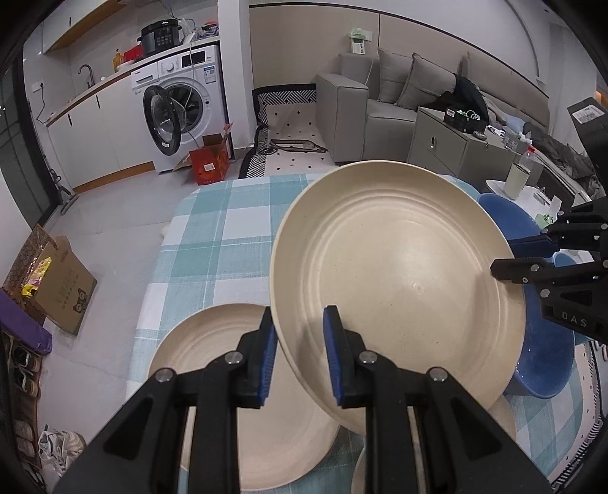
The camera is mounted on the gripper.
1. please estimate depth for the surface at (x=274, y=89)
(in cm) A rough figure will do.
158 cm
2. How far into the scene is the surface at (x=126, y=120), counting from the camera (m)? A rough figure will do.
1.14 m
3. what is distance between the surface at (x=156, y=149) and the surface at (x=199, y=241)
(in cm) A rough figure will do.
149 cm
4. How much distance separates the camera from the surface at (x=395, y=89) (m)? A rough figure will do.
1.34 m
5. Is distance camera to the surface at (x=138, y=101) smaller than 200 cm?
Yes
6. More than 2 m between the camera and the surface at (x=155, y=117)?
No
